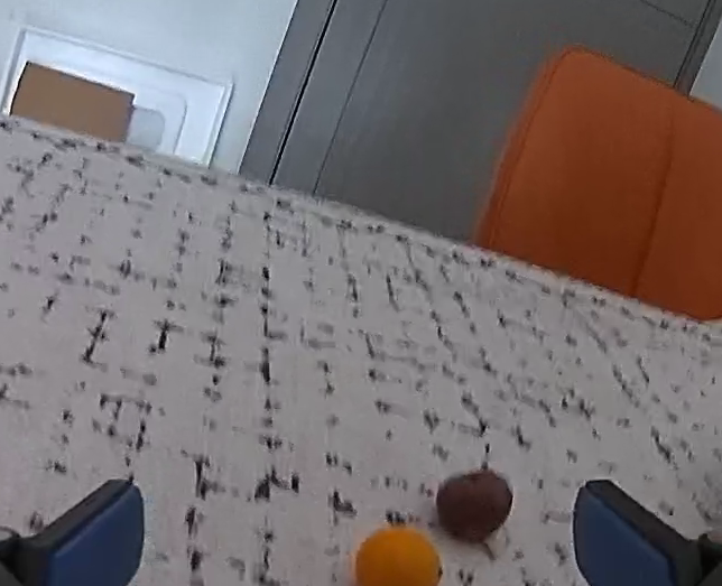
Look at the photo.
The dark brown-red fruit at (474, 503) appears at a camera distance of 27 centimeters.
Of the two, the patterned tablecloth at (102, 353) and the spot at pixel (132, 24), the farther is the spot at pixel (132, 24).
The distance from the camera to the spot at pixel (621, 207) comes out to 85 centimeters.
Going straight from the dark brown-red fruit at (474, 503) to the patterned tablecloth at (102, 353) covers 14 centimeters.
